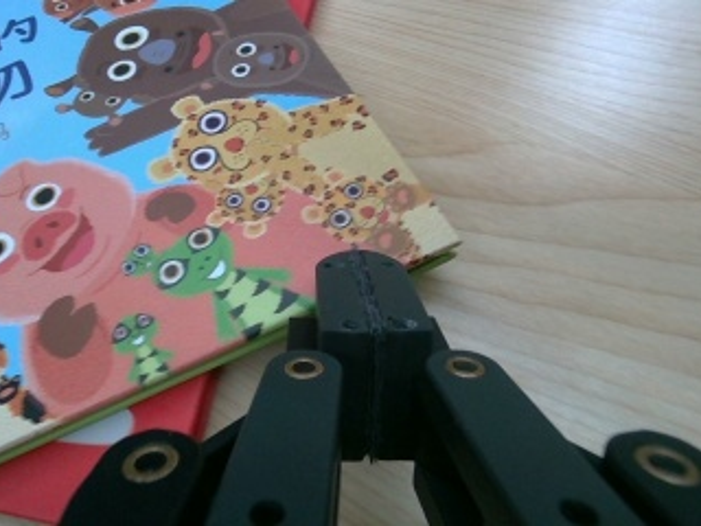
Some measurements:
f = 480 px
Operator: Pixel (664, 397): more than 28 centimeters from the lens or not?
a. Yes
b. No
Robot: b
Operator: What's the camera depth reading for pixel (165, 255)?
a. 39 centimeters
b. 20 centimeters
c. 10 centimeters
d. 5 centimeters
Robot: c
Operator: Pixel (147, 443) or pixel (167, 255): which one is nearer the camera?
a. pixel (147, 443)
b. pixel (167, 255)
Robot: a
Operator: Work out which of pixel (395, 329) and pixel (529, 172) is closer to the camera.
a. pixel (395, 329)
b. pixel (529, 172)
Robot: a
Operator: Camera-to-pixel (222, 88) range?
a. 14 centimeters
b. 28 centimeters
Robot: a
